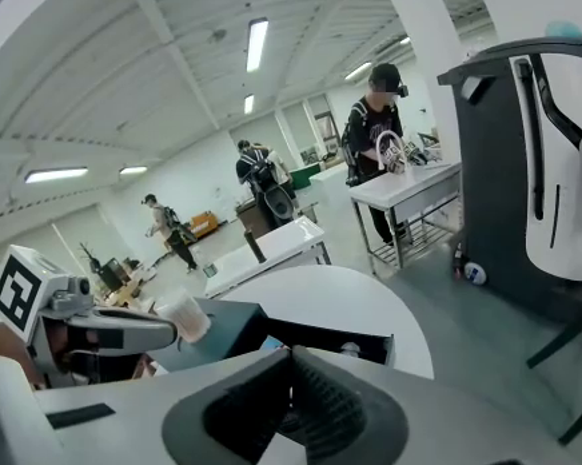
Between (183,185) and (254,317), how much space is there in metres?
6.057

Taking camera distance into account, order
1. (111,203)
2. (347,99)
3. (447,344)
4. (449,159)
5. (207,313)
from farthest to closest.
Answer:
(347,99)
(111,203)
(449,159)
(447,344)
(207,313)

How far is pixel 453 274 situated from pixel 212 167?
5.902 meters

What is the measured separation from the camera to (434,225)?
5.381 ft

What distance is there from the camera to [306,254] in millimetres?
1099

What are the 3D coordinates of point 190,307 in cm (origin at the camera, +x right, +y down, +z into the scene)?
(-15.3, 11.2, 27.3)

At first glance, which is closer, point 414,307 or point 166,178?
point 414,307

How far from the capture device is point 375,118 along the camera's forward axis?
136.1 cm

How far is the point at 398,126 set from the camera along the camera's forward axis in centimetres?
143.9

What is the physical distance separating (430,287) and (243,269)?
114.5 cm

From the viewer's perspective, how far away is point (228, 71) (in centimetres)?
314.5

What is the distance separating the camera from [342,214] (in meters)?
3.440

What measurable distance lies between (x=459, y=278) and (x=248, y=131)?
244.01 inches

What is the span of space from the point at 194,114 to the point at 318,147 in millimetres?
3913

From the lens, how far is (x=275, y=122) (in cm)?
586.7

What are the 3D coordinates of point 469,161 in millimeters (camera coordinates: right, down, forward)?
(808, -342, 720)

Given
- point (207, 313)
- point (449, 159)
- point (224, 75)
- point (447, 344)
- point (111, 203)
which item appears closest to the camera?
point (207, 313)

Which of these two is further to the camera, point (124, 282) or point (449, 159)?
point (124, 282)

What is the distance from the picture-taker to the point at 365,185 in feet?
4.774

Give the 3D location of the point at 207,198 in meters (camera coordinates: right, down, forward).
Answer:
(-2.407, -1.004, 5.581)

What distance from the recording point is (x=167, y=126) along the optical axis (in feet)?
12.245

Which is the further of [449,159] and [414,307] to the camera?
[449,159]

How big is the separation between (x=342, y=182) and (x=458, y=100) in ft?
10.469
